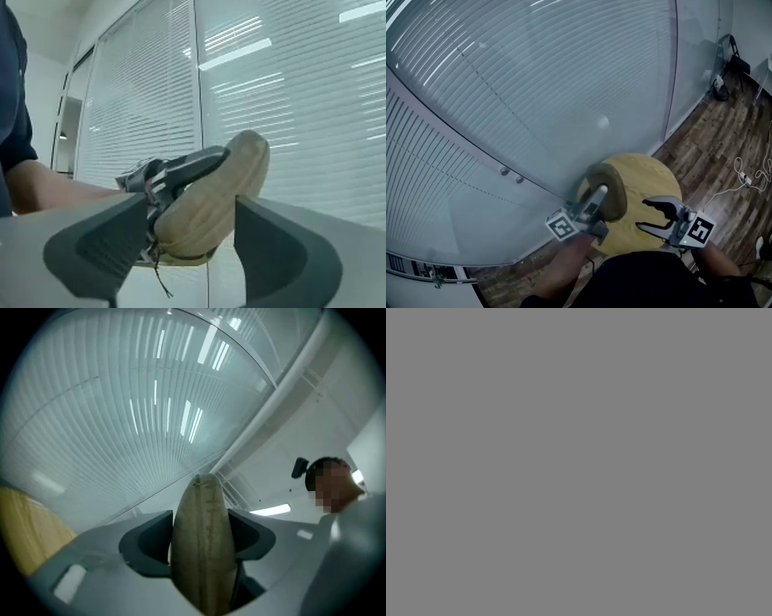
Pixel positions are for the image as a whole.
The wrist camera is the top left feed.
> Does pixel (63, 64) appear deeper in the image than pixel (176, 237)? Reply YES or NO.
YES
> Which one is more distant from the lens: pixel (105, 160) or pixel (76, 71)?
pixel (76, 71)
> how about pixel (71, 60), is it farther than 10 feet from the camera
Reply YES or NO.
NO
> how far apart pixel (68, 61) and pixel (63, 64)
0.3 feet
> From this vantage point, how far off is pixel (327, 86)?
1.3 feet
> For the log: distance between pixel (327, 86) and pixel (176, 237)?
1.6 feet
